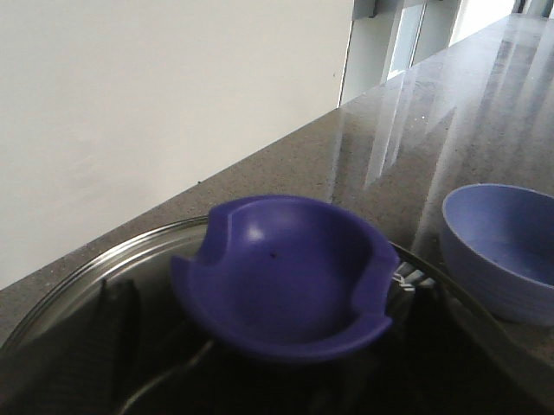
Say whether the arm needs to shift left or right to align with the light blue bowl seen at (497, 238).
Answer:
Right.
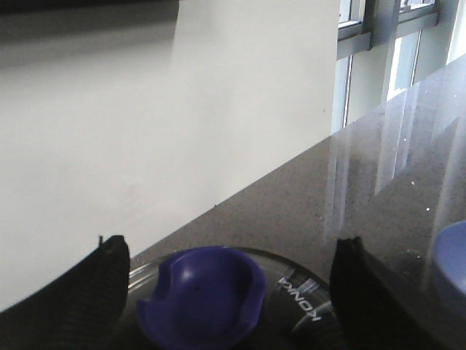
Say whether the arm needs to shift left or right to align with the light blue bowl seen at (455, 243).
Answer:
Right.
